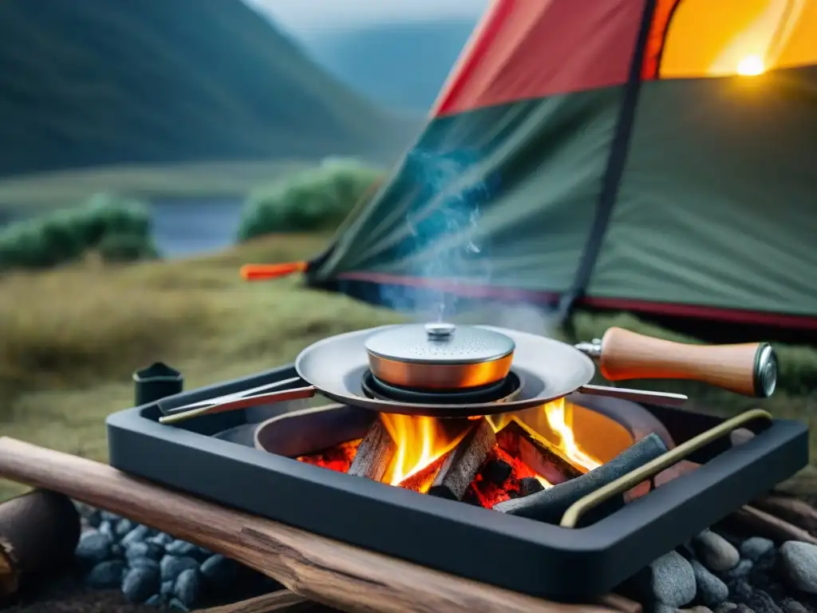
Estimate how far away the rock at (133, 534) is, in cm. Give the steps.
Opposite edges: (122, 546), (147, 527)
True size ≈ 4.6 cm
Size in pixels = √((147 - 122)² + (546 - 527)²) = 31 px
Focal length ≈ 820 px
Distance = focal length × true size / size in pixels = 820 × 4.6 / 31 = 121.7 cm
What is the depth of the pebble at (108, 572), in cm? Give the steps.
Opposite edges: (87, 575), (122, 575)
True size ≈ 4.8 cm
Size in pixels = 122 - 87 = 35 px
Distance = focal length × true size / size in pixels = 820 × 4.8 / 35 = 112.5 cm
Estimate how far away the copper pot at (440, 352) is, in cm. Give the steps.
Opposite edges: (366, 352), (514, 352)
True size ≈ 16.9 cm
Size in pixels = 514 - 366 = 148 px
Distance = focal length × true size / size in pixels = 820 × 16.9 / 148 = 93.6 cm
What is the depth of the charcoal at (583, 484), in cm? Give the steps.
Opposite edges: (504, 513), (663, 441)
True size ≈ 18.1 cm
Size in pixels = √((663 - 504)² + (513 - 441)²) = 175 px
Distance = focal length × true size / size in pixels = 820 × 18.1 / 175 = 84.8 cm
